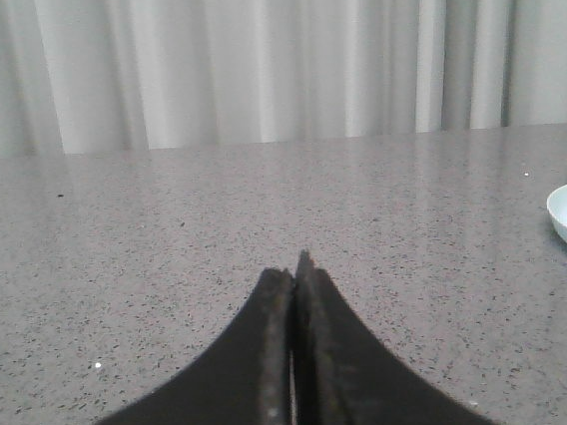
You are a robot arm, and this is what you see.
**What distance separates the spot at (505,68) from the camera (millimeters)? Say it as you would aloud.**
Seven hundred twenty-one millimetres

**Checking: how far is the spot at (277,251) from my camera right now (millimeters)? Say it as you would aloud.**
Three hundred eighty-six millimetres

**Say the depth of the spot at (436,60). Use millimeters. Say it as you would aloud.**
Seven hundred five millimetres

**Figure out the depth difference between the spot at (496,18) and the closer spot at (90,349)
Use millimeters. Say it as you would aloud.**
Four hundred one millimetres

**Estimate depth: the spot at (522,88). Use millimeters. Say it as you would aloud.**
Seven hundred thirty-one millimetres

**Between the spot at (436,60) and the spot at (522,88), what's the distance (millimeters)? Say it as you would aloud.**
One hundred forty-five millimetres

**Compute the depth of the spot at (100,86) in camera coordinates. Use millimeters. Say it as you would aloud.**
Seven hundred thirty-four millimetres

